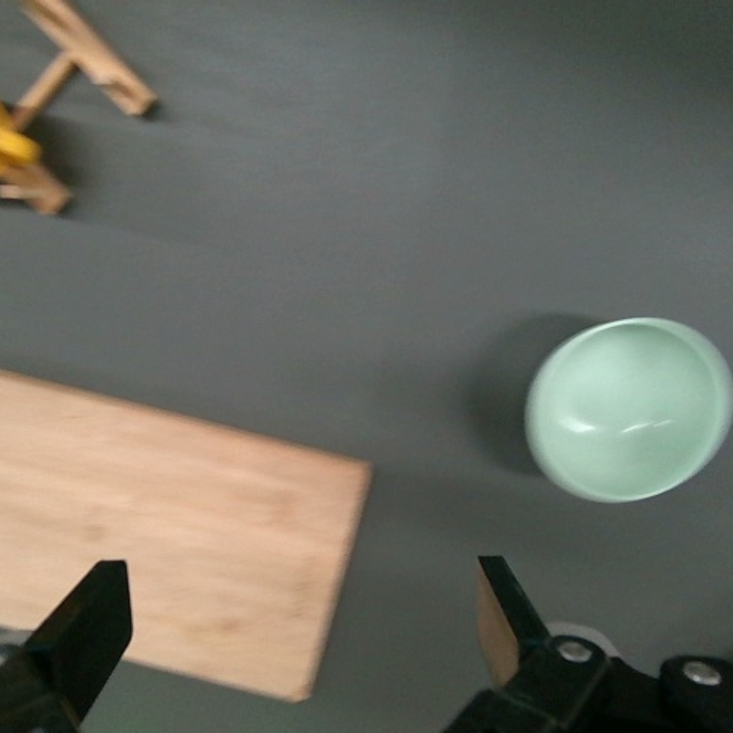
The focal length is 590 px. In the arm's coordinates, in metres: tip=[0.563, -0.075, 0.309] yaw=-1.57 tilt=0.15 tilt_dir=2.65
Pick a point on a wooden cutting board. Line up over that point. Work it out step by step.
Wooden cutting board: pixel (231, 523)
Going straight down, the gripper lands at: (356, 364)
Offset right in the picture ≈ -0.108 m
Offset up in the picture ≈ -0.134 m
Picture right, in the arm's axes = (cos(yaw), sin(yaw)) = (cos(-1.57), sin(-1.57)) = (0.001, -1.000)
Picture up, in the arm's axes = (-sin(yaw), cos(yaw)) = (1.000, 0.001)
Move = offset right · picture right + offset up · picture up = -0.108 · (0.001, -1.000) + (-0.134) · (1.000, 0.001) = (-0.134, 0.108) m
New position = tip + move = (0.563, -0.075) + (-0.134, 0.108) = (0.429, 0.033) m
Length of the move = √((-0.134)² + 0.108²) = 0.172 m
Lined up already (within 0.02 m)? 0.172 ≥ 0.02, so no
